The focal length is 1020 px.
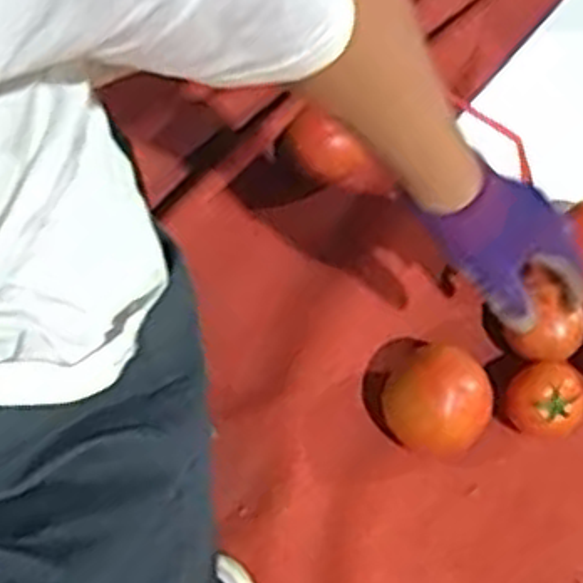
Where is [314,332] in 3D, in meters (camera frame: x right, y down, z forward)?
(0.018, 0.033, 0.818)

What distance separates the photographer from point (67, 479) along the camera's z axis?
426mm

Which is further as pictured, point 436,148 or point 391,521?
point 391,521

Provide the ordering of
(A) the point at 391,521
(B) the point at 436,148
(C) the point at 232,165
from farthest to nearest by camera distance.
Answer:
(C) the point at 232,165 > (A) the point at 391,521 > (B) the point at 436,148

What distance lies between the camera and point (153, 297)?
442 mm

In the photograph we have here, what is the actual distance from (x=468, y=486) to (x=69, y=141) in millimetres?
518

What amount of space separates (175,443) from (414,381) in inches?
13.76

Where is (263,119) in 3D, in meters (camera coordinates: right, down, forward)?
(-0.022, -0.139, 0.861)

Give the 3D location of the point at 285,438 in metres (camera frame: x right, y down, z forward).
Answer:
(-0.005, 0.114, 0.788)

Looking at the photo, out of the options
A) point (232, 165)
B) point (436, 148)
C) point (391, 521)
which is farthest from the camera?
point (232, 165)

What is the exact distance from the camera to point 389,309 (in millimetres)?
827

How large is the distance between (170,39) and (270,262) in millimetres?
542

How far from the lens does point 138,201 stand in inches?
18.92

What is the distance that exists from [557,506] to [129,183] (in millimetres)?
469

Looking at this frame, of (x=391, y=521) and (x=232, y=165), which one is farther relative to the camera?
(x=232, y=165)

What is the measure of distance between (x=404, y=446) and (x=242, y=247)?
21.5cm

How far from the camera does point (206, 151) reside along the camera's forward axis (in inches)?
33.90

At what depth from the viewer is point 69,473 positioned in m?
0.42

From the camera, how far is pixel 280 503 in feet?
2.52

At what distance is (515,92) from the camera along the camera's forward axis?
1.12 metres

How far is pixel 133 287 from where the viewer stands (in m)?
0.44

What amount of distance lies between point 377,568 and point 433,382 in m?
0.15
